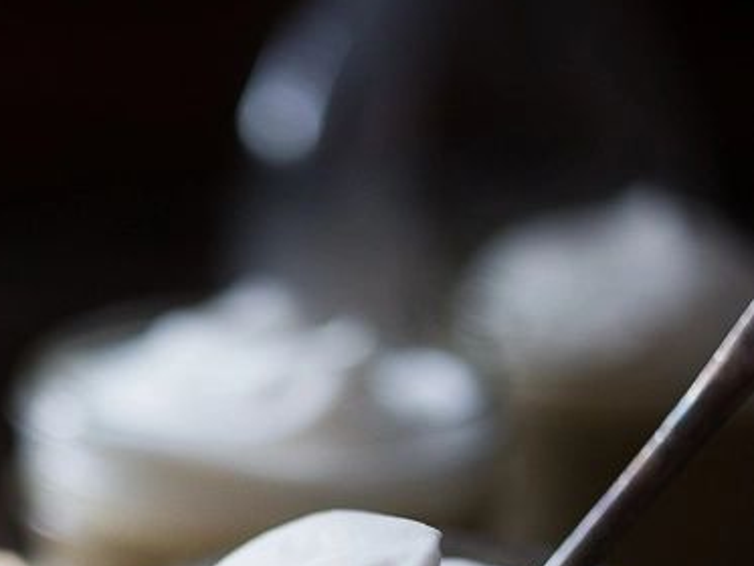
Length of the blurred jar in background seen at <229, 443> (longest side)?
a. 1.3 in b. 2.7 in c. 5.7 in
Answer: b.
What's the depth of the blurred jar in background seen at <229, 443> in this frame?
a. 18.0 in b. 5.9 in c. 31.2 in d. 10.3 in
Answer: a.
